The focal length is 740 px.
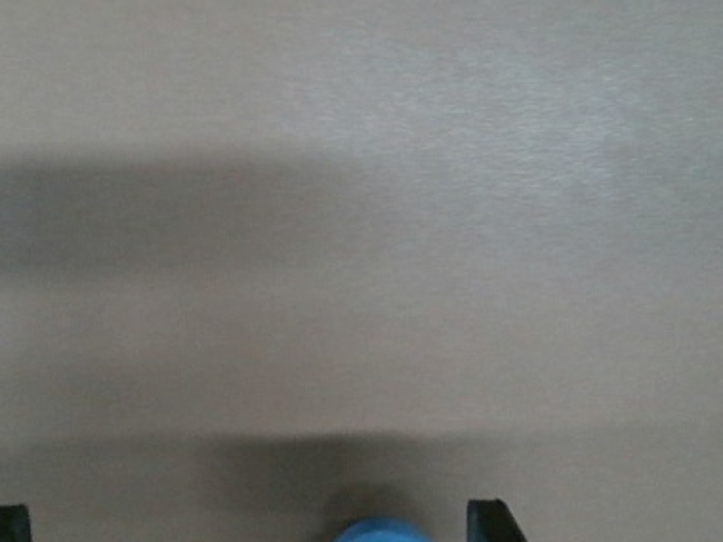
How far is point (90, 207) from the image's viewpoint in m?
0.186

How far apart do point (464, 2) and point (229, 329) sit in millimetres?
103

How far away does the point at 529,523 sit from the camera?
0.678ft

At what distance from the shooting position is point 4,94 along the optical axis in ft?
0.591

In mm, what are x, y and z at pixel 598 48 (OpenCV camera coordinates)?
(60, -57, 191)

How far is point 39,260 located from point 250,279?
0.183 feet

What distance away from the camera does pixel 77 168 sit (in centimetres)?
18.4

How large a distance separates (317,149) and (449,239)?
4.1cm

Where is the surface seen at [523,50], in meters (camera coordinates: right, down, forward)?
(0.041, -0.056, 0.189)

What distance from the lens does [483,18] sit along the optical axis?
0.187 m

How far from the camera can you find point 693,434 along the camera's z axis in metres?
0.206

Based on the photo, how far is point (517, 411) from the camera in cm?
20.2

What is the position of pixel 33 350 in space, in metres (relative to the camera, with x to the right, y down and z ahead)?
(-0.087, 0.021, 0.190)

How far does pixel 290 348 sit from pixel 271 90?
0.220 ft

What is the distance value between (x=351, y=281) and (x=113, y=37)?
8.7cm

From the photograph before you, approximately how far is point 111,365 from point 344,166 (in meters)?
0.081

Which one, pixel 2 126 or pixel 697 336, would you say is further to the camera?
pixel 697 336

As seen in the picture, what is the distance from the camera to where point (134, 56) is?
0.596ft

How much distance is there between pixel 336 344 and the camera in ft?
0.642
